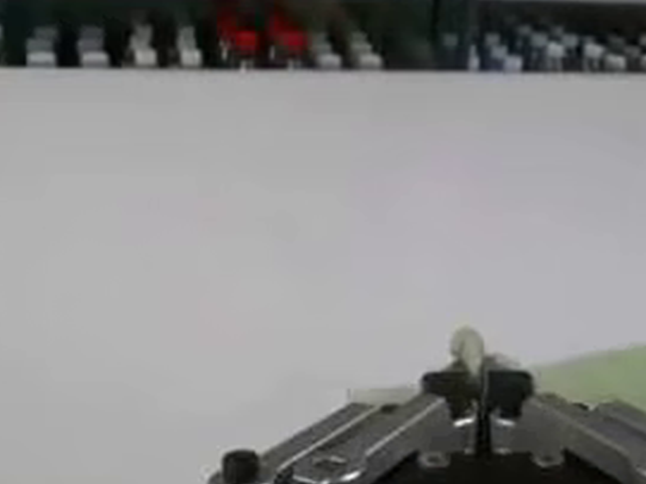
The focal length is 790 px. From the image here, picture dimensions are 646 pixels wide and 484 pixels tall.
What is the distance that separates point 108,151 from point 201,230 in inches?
3.66

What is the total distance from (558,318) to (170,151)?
0.731 ft

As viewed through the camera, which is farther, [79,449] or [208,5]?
[208,5]

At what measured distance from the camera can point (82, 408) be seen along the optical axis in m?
0.267

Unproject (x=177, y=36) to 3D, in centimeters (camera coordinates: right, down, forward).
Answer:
(-23.5, -33.7, 131.2)

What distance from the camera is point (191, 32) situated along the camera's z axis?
1332 millimetres

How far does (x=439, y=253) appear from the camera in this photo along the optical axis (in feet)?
1.177

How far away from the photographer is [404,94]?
529 millimetres

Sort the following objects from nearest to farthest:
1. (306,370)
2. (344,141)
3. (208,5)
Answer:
1. (306,370)
2. (344,141)
3. (208,5)

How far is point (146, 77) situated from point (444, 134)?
195mm

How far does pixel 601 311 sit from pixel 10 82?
367 millimetres

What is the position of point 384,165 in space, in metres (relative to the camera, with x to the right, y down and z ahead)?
(0.035, -0.042, 0.432)

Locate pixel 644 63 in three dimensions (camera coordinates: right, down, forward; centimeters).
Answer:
(61.2, -33.9, 141.5)

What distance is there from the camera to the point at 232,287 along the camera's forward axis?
0.328 metres

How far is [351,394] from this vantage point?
27.7cm

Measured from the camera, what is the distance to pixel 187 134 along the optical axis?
0.448m

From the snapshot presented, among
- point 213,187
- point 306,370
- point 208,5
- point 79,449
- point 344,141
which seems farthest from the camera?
point 208,5

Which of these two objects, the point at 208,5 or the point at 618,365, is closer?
the point at 618,365

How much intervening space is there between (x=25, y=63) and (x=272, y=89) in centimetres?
80.4

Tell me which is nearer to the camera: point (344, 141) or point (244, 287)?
point (244, 287)

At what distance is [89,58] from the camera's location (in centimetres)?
121.2

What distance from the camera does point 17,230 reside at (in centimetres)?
35.3

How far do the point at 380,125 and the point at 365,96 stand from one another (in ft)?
0.148
